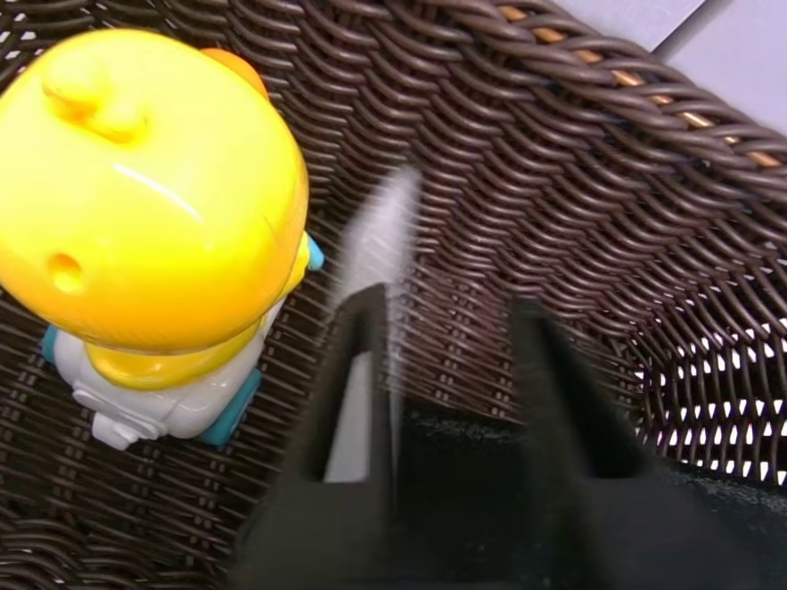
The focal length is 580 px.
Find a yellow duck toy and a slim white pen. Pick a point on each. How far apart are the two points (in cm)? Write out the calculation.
Yellow duck toy: at (135, 188), depth ≈ 7.6 cm
Slim white pen: at (381, 233), depth ≈ 20.6 cm
Offset in the image plane ≈ 3.2 cm
Depth offset = 20.6 - 7.6 = 13.0 cm
Total distance = √(offset in the image plane² + depth offset²) = √(3.2² + 13.0²) = 13.4 cm
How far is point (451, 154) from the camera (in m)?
0.167
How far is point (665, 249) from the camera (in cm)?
17.7
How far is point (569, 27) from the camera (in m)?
0.129
